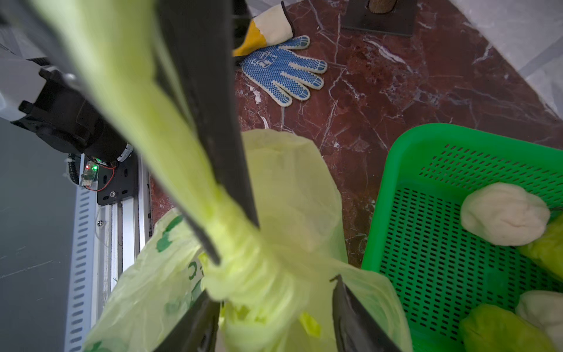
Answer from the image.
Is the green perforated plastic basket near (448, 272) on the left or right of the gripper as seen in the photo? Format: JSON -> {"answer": "right"}
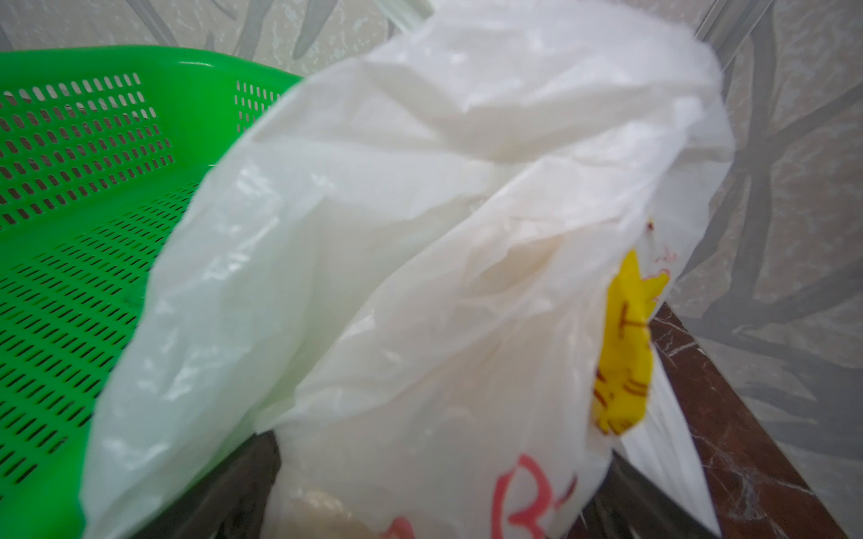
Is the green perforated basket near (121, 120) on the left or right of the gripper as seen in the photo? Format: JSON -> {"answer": "left"}
